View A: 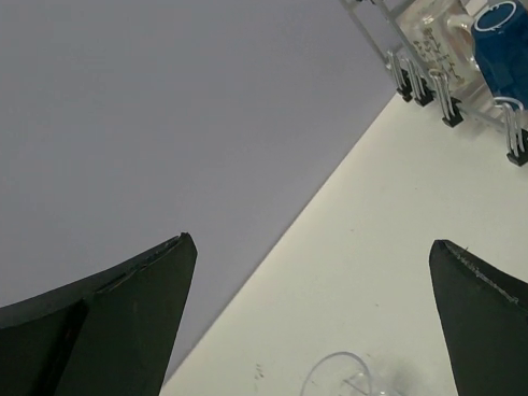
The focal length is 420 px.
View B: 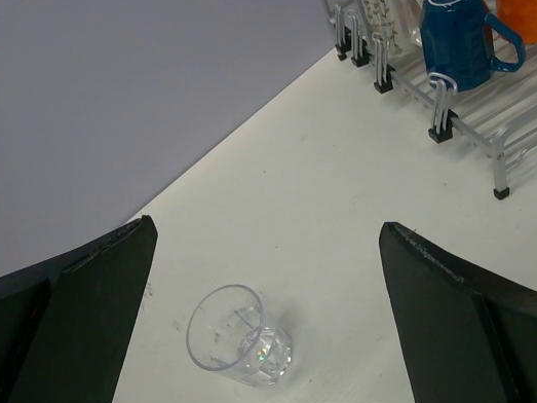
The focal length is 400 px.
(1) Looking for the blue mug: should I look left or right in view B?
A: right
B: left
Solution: A
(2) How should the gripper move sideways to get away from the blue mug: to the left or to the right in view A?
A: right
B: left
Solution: B
